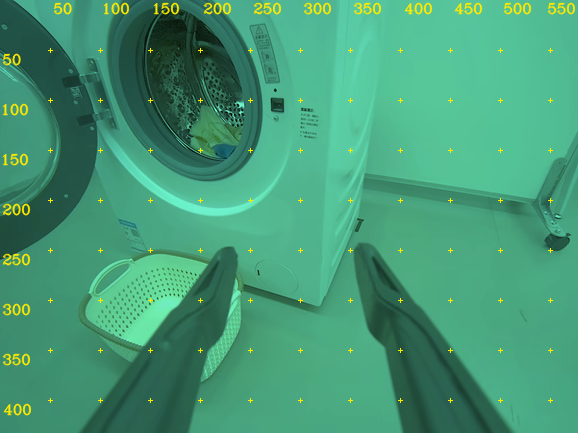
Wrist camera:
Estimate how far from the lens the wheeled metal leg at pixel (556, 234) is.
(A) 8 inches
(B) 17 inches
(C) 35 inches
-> (C) 35 inches
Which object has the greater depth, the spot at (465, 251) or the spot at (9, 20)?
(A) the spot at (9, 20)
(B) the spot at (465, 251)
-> (B) the spot at (465, 251)
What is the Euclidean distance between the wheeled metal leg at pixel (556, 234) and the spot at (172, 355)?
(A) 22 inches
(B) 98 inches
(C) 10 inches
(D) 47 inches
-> (D) 47 inches
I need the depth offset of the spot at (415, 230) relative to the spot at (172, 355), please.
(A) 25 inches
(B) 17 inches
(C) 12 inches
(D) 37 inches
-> (D) 37 inches
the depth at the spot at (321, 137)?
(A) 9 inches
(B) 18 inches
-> (B) 18 inches
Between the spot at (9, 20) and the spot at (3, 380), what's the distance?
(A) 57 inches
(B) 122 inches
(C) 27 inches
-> (C) 27 inches
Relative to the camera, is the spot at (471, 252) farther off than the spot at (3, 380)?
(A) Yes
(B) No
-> (A) Yes
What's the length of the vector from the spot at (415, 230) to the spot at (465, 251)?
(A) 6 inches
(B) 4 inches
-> (A) 6 inches
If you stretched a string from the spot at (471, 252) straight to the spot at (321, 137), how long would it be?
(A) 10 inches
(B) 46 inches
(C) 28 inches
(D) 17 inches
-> (C) 28 inches
